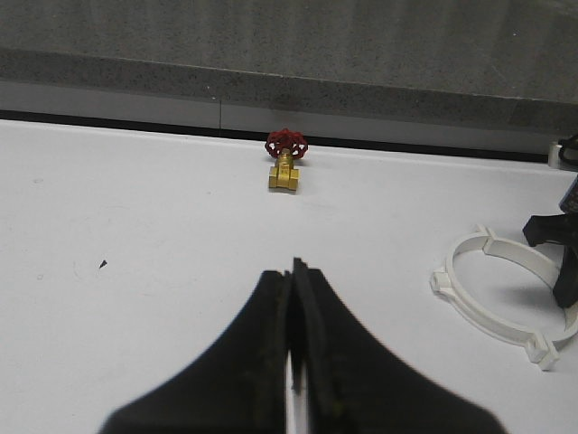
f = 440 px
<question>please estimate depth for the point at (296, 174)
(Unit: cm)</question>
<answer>51.2</answer>
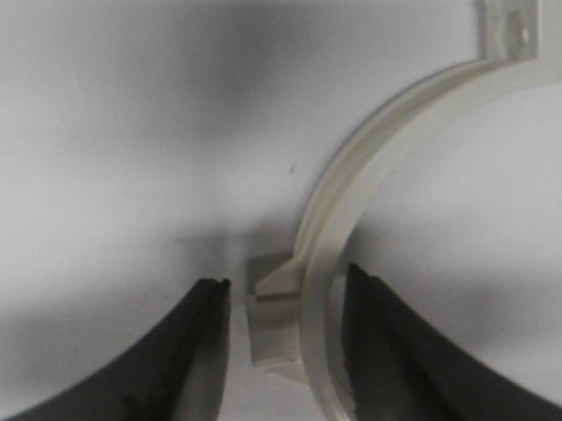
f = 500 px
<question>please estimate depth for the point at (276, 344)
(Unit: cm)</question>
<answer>13.1</answer>
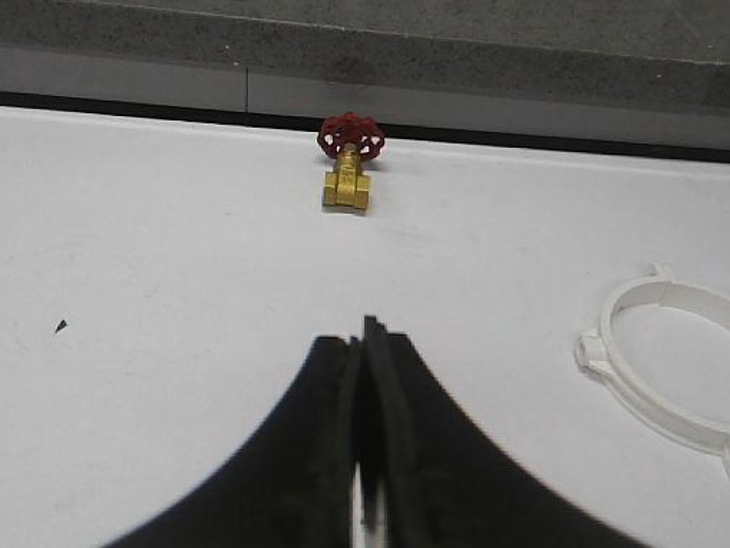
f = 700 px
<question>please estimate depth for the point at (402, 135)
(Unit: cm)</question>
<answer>60.3</answer>
